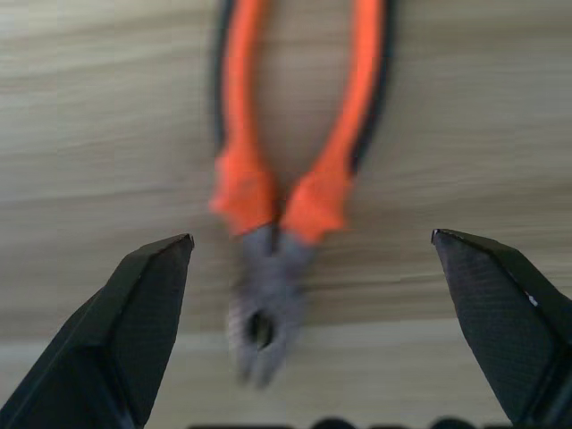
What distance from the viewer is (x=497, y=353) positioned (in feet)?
0.25

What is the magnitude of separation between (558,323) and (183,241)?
85mm

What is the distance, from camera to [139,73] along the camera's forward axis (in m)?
0.12

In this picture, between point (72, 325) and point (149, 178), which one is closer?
point (72, 325)

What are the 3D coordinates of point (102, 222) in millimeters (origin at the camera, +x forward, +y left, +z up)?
(133, 68, -3)

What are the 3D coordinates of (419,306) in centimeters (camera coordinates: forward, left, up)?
(13.8, -5.4, -3.6)

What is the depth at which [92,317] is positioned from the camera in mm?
64

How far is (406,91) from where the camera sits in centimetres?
11.6

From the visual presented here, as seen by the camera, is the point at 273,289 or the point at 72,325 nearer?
the point at 72,325

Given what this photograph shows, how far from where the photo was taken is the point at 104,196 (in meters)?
0.13

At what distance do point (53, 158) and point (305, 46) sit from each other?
9.9 cm

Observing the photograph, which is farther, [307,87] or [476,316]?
[307,87]

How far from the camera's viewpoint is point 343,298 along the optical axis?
138 mm

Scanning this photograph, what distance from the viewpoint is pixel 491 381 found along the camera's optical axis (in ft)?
0.26

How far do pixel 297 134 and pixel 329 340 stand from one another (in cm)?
8.2

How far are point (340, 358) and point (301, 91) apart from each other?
4.08 inches

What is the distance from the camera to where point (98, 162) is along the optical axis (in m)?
0.13

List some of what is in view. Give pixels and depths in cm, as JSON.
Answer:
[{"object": "orange-and-black pliers", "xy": [248, 191], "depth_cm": 11.1}]
